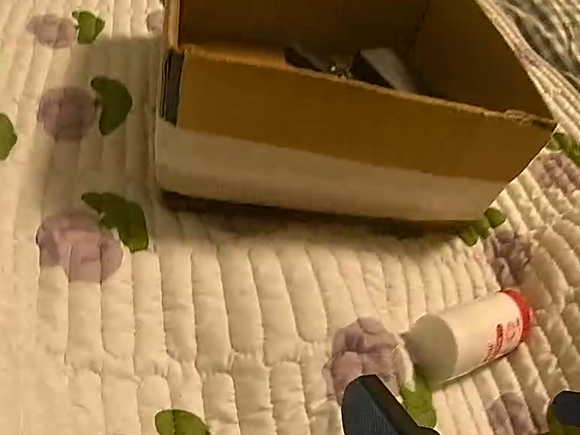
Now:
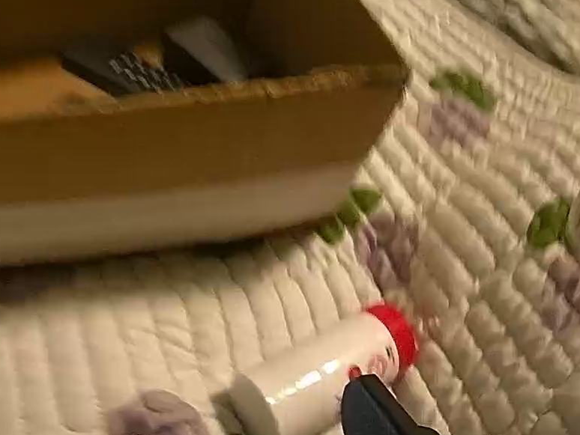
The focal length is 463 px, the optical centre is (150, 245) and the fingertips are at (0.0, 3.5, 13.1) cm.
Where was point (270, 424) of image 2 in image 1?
[449, 356]
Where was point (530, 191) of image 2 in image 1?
out of view
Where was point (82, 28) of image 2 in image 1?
[292, 29]
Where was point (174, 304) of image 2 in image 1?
[373, 259]
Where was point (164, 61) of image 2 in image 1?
[355, 74]
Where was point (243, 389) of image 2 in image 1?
[426, 329]
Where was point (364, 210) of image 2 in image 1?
[492, 225]
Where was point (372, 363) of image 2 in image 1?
[508, 326]
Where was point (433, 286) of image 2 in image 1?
[541, 286]
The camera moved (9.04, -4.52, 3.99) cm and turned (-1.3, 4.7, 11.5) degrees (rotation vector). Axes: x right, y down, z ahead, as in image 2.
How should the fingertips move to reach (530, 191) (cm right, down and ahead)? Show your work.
Same point in image 1: out of view, so can't triangulate
Depth by eye: about 16.1 cm
Right of the camera: about 17.8 cm
Down from the camera: about -2.5 cm
Offset = (right, down, depth) - fingertips = (17.8, -2.5, 16.1) - (0.0, 3.5, 13.1) = (17.8, -6.0, 3.0) cm
If I closed now, would that point be between the fingertips? no
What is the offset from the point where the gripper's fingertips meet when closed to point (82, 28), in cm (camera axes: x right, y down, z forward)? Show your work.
Same point in image 1: (292, 29)
Lens distortion: too large to triangulate
Depth by eye: about 30.1 cm
Right of the camera: about -4.9 cm
Down from the camera: about -15.5 cm
Offset = (right, down, depth) - fingertips = (-4.9, -15.5, 30.1) - (0.0, 3.5, 13.1) = (-4.9, -19.0, 17.0) cm
If I closed now, would that point be between the fingertips? no
